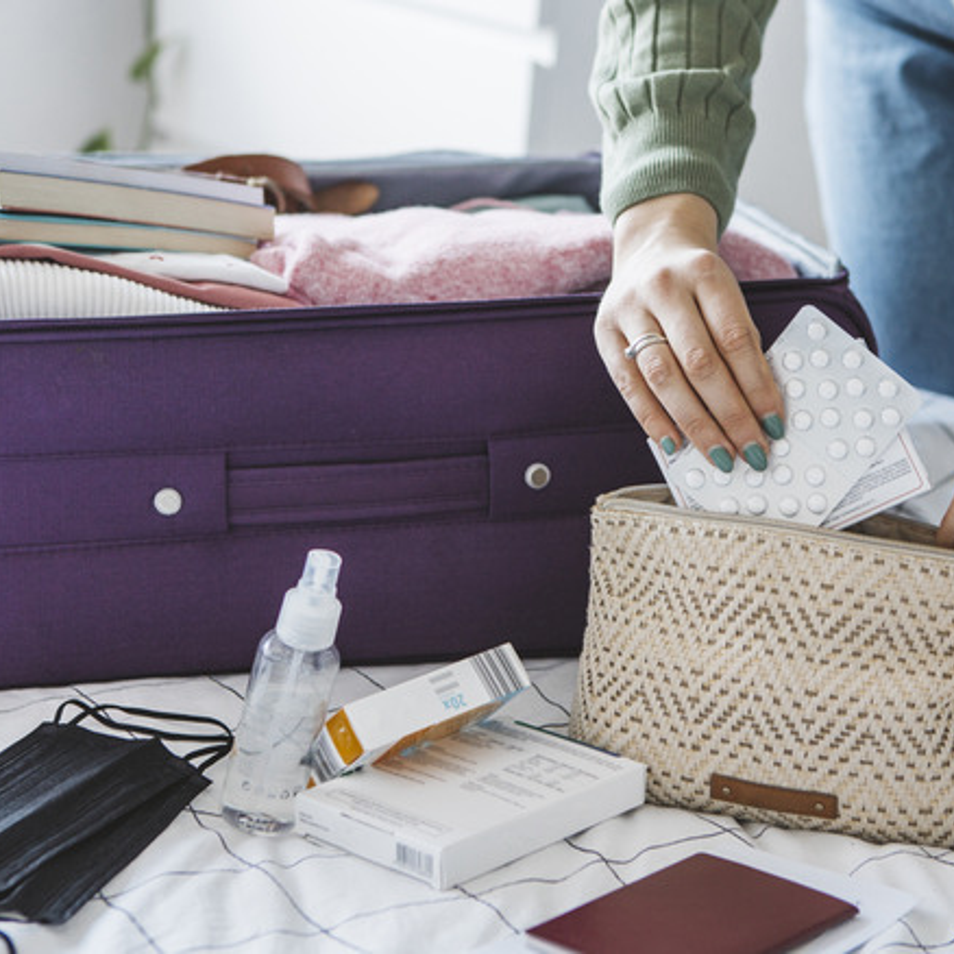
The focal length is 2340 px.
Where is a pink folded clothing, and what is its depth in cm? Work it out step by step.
Pixel: (460, 253)
Edge pixels: (251, 258), (783, 258)
Apparent size = 783 − 251 = 532 px
Real size ≈ 31.1 cm
Depth = focal length × real size / apparent size = 2340 × 31.1 / 532 = 136.8 cm
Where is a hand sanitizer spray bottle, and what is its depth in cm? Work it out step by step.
Pixel: (286, 702)
Edge pixels: (251, 830), (325, 549)
Apparent size = √((325 − 251)² + (830 − 549)²) = 291 px
Real size ≈ 14.0 cm
Depth = focal length × real size / apparent size = 2340 × 14.0 / 291 = 112.6 cm
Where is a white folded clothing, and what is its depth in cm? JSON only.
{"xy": [14, 292], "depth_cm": 125.2}
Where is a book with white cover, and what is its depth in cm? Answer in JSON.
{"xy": [35, 164], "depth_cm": 132.0}
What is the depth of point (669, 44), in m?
1.315
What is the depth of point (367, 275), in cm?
135.2
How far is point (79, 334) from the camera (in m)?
1.218
